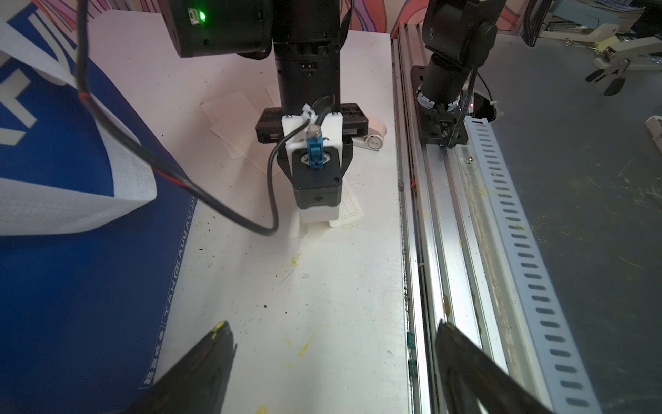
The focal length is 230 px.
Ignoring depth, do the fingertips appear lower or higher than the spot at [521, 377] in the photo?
Higher
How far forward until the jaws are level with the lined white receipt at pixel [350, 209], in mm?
Approximately 191 mm
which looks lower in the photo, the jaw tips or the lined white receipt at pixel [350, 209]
The jaw tips
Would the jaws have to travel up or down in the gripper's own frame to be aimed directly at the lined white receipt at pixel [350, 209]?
Down
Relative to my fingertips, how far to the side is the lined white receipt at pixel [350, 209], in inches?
0.9 in to the right
